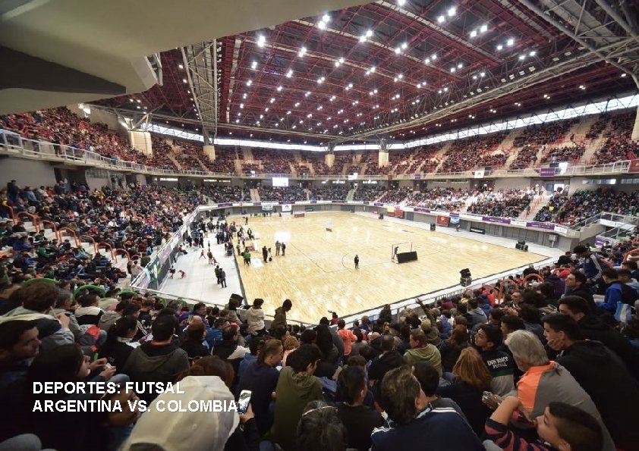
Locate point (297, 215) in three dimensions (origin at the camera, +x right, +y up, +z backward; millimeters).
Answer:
(-3498, 1596, -40438)

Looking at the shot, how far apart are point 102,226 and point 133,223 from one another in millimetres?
1918

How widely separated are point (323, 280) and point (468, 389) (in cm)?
1345

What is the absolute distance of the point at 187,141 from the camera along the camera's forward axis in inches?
1623

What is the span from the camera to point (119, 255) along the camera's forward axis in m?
11.3

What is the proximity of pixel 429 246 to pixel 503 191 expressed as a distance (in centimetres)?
1439

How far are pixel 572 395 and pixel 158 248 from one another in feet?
50.5

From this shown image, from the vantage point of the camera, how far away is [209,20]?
8.70 ft

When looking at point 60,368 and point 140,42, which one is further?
point 140,42

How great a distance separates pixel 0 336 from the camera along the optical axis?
1824 mm

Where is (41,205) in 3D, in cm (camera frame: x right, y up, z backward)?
(-1226, 90, -1102)

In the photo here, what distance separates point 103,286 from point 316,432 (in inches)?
338

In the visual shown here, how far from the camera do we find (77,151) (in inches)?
559

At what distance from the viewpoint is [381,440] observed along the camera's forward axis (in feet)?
5.37

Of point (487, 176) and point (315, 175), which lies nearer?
point (487, 176)

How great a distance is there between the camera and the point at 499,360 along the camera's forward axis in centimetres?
260

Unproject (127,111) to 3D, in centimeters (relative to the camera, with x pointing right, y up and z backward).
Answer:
(-2158, 1291, -2816)

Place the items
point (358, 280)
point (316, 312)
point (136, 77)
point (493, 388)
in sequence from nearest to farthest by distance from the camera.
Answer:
1. point (493, 388)
2. point (136, 77)
3. point (316, 312)
4. point (358, 280)

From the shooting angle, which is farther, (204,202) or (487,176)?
(204,202)

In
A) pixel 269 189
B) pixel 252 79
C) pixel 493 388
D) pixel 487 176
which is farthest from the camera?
pixel 269 189

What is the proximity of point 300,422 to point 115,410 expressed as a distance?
1.31 meters

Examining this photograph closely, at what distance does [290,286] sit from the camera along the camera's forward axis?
14391 millimetres

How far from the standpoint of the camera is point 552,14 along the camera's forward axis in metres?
11.4
